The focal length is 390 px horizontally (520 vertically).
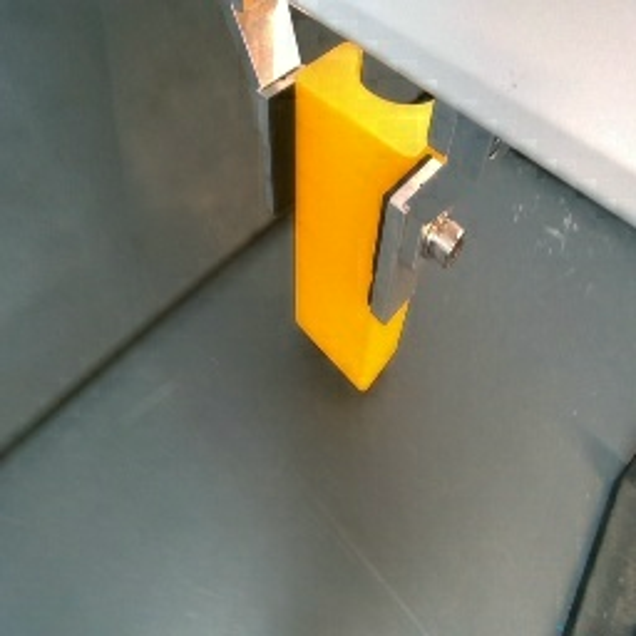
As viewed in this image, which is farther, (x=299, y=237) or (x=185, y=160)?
(x=185, y=160)

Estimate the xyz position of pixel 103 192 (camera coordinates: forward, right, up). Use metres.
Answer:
(0.191, -0.103, 0.048)

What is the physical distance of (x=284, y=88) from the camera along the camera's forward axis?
0.128m

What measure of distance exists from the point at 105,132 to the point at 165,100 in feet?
0.110

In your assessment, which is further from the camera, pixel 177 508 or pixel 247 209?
pixel 247 209

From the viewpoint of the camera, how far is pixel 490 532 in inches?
6.69

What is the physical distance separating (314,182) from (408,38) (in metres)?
0.069

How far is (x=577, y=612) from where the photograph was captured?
152 millimetres

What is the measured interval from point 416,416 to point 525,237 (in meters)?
0.133

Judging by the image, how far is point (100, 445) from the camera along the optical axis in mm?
182

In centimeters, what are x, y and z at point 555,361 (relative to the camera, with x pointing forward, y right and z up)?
(21.2, 13.5, -1.7)

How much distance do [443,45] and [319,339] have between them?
0.127m

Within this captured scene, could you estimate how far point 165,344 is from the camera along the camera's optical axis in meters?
0.209

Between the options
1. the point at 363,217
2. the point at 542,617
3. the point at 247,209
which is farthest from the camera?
the point at 247,209

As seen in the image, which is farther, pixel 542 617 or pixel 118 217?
pixel 118 217

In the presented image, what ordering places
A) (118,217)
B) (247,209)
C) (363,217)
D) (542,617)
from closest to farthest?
(363,217) → (542,617) → (118,217) → (247,209)

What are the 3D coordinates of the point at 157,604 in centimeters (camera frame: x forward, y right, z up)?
(15.4, -6.1, -8.5)

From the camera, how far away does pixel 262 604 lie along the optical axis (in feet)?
0.508

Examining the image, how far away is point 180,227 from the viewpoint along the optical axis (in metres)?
0.212

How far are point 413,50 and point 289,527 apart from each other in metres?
0.145

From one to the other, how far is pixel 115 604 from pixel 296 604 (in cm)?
7.2

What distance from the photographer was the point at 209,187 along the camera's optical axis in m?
0.220

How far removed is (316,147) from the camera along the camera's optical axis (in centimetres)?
13.3
